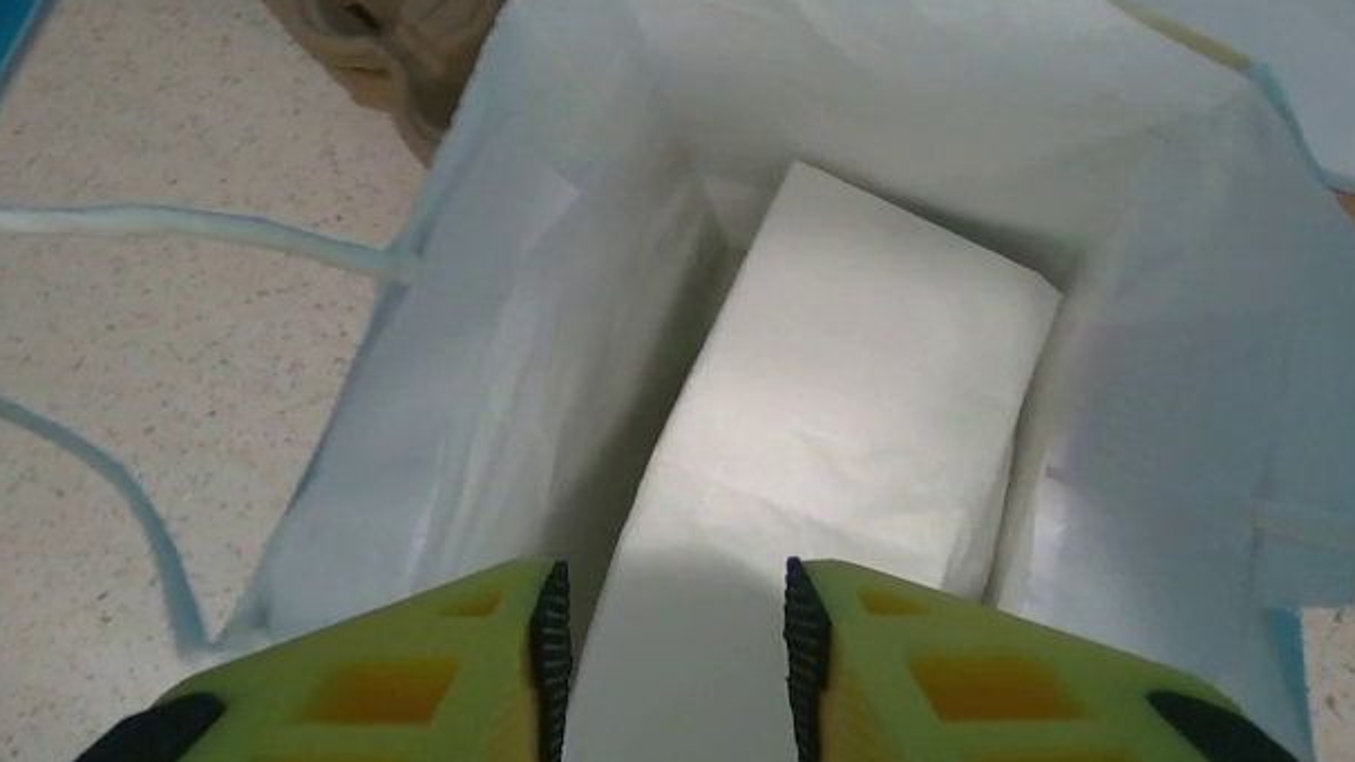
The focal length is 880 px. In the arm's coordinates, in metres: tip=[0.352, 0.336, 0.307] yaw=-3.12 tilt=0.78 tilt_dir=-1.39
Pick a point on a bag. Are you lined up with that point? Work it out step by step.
Bag: pixel (642, 101)
Going straight down, the gripper lands at: (762, 571)
Error right in the image ≈ -0.019 m
Error up in the image ≈ 0.104 m
Image right, in the arm's axes = (cos(yaw), sin(yaw)) = (cos(-3.12), sin(-3.12)) = (-1.000, -0.022)
Image up, in the arm's axes = (-sin(yaw), cos(yaw)) = (0.022, -1.000)
Move = error right × image right + error up × image up = -0.019 × (-1.000, -0.022) + 0.104 × (0.022, -1.000) = (0.021, -0.104) m
New position = tip + move = (0.352, 0.336) + (0.021, -0.104) = (0.373, 0.232) m
Length of the move = √(0.021² + (-0.104)²) = 0.106 m
Lined up (within 0.02 m)? 0.106 ≥ 0.02, so no
